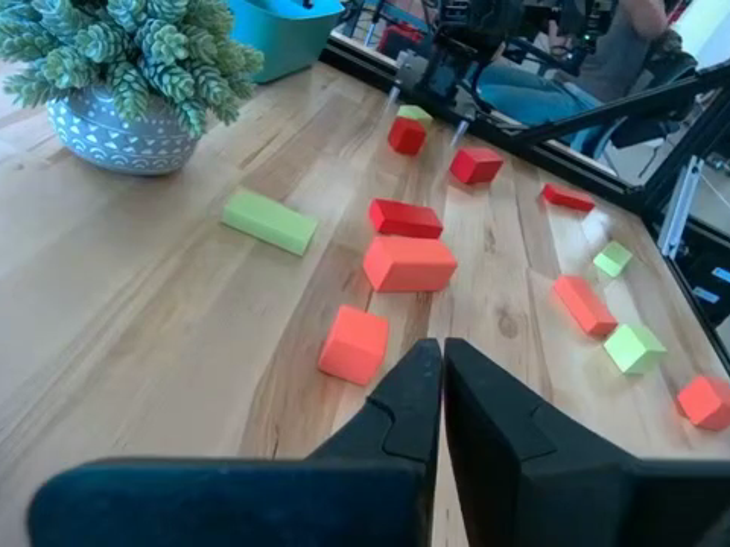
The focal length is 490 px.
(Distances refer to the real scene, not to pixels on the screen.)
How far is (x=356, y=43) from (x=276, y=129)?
14.33 inches

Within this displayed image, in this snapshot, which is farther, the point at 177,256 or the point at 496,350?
the point at 496,350

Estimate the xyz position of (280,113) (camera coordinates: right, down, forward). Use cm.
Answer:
(-8.6, -16.6, 52.0)

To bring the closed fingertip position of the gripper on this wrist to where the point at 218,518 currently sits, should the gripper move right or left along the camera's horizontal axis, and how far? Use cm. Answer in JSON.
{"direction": "left", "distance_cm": 2.9}

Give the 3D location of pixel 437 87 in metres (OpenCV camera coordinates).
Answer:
(0.102, -0.262, 0.688)

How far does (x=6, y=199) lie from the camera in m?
0.296

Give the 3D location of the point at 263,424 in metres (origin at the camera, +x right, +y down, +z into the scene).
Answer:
(-0.049, 0.074, 0.245)

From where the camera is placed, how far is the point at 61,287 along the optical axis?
0.264 m

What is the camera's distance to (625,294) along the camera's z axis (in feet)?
1.656

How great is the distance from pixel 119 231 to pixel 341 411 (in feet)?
0.569

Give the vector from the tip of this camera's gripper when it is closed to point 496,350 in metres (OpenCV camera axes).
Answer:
(0.078, 0.036, 0.247)

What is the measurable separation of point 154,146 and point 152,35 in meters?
0.073

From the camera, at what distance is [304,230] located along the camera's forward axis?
35.5 centimetres

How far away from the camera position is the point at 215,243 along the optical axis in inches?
13.08

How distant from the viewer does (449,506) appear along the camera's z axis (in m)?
0.246

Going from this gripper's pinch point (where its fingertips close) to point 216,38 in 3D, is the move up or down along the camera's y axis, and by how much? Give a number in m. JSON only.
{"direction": "up", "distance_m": 0.163}

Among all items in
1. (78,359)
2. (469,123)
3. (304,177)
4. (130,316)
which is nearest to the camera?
(78,359)

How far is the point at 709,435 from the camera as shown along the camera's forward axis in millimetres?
370

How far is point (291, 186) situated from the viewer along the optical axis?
16.59 inches

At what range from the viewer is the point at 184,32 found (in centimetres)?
29.1

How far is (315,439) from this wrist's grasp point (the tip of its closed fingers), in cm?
16.0

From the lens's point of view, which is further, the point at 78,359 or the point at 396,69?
the point at 396,69

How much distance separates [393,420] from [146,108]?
0.925 ft

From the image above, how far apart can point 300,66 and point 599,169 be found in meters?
0.481

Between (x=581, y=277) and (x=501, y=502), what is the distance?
1.587ft

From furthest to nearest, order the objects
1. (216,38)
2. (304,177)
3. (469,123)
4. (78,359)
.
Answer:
(469,123)
(304,177)
(216,38)
(78,359)

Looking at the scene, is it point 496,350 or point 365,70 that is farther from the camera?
point 365,70
